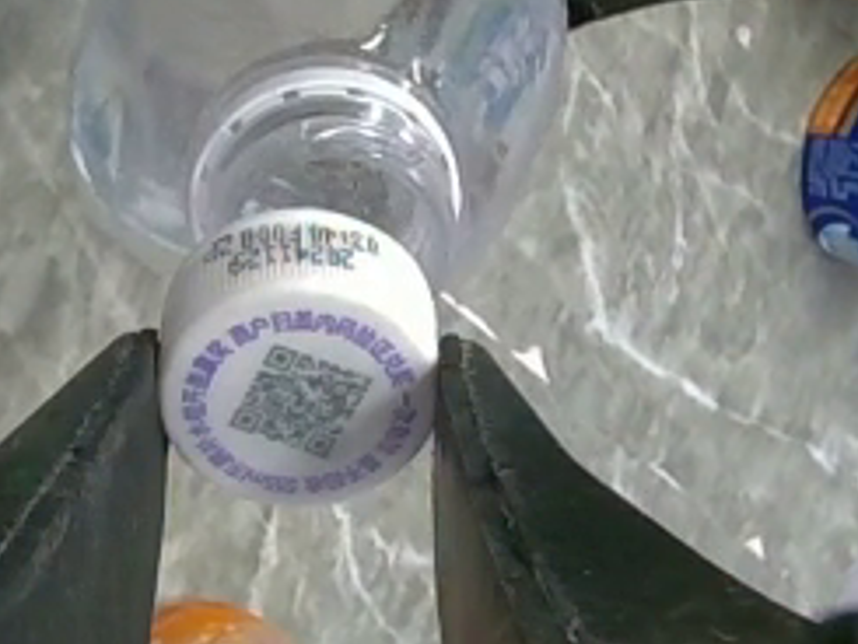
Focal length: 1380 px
The real-world width of the white cap at column 299, row 316 is close to 0.028 m.
The distance between the lens and the white cap at column 299, row 316 is 0.138 m.
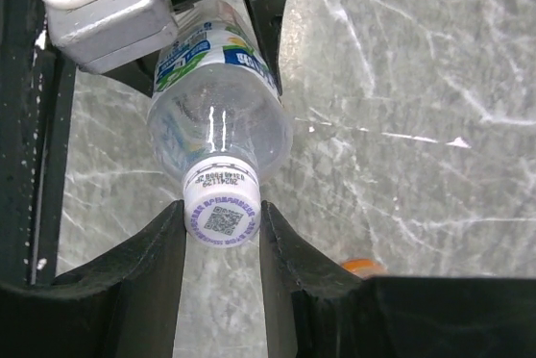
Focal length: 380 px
The distance between the lens and the white cap at column 221, row 185 is 0.139 m.
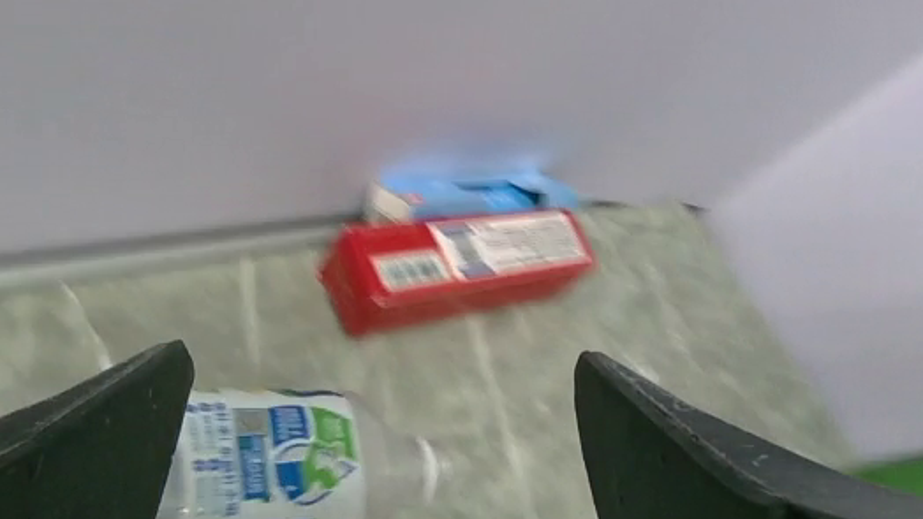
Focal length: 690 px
The distance between the lens and the red box at column 391, row 277 is 0.363 m.
